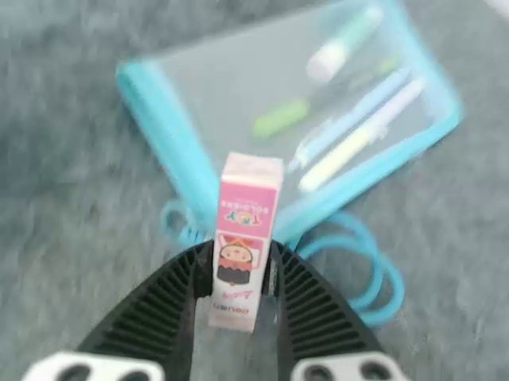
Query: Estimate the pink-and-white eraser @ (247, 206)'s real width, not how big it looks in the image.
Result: Around 1.7cm
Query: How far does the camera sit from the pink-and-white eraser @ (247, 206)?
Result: Around 10.4cm
